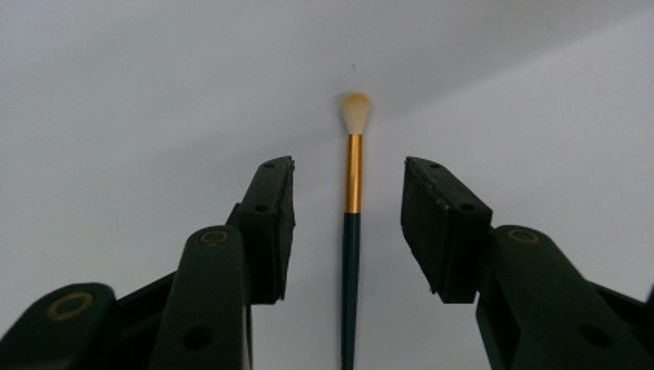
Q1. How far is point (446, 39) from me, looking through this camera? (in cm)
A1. 14.6

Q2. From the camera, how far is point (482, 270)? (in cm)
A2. 7.6

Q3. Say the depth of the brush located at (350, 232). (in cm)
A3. 15.3

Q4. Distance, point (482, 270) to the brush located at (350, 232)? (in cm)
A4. 8.0

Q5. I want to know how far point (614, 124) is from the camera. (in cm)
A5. 15.0

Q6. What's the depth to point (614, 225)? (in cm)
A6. 15.4

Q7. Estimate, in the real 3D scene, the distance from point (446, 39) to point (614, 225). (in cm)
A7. 11.7

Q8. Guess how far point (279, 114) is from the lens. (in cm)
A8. 15.0

